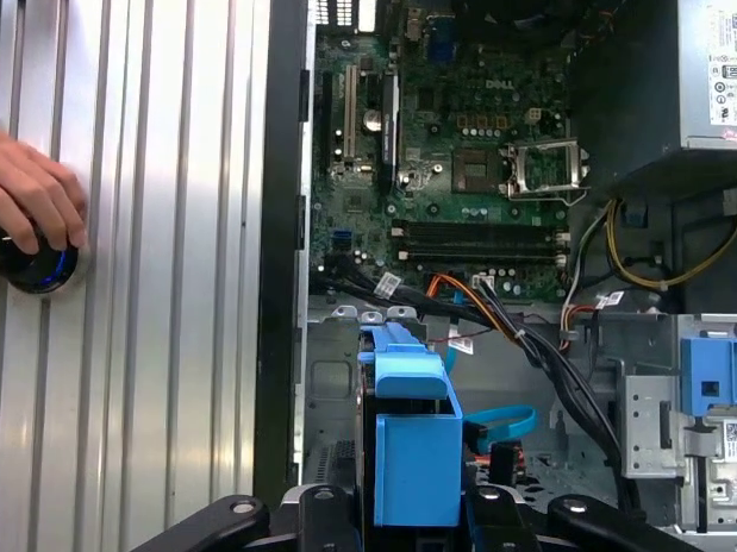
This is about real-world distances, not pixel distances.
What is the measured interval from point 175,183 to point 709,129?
0.423 meters

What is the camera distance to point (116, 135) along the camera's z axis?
0.445 m

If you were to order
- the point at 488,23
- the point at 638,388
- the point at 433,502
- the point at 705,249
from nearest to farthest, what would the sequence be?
the point at 433,502, the point at 638,388, the point at 488,23, the point at 705,249

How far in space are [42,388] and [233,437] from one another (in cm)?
18.0

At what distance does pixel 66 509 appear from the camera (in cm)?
41.7

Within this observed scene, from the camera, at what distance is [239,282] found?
0.440m

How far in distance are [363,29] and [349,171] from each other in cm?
13.5

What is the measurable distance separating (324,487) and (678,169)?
0.347m

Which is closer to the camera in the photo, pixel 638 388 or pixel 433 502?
pixel 433 502

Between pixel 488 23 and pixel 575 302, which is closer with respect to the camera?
pixel 488 23

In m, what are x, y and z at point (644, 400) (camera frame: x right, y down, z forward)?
(0.165, 0.074, 0.279)

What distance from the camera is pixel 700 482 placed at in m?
0.278

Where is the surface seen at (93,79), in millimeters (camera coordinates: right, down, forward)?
(-263, -188, 448)

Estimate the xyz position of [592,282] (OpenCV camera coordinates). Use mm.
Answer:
(207, 6, 436)

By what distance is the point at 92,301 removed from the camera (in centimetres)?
43.2

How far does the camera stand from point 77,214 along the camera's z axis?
40.6cm

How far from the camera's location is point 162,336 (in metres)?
0.433

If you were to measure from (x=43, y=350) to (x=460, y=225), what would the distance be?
397 mm

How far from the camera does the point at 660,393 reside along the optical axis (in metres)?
0.280

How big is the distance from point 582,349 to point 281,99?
0.312 metres

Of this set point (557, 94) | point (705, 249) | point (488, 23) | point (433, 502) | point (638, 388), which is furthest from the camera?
point (557, 94)

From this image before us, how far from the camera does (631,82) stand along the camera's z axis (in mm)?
352

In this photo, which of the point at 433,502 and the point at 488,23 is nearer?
the point at 433,502
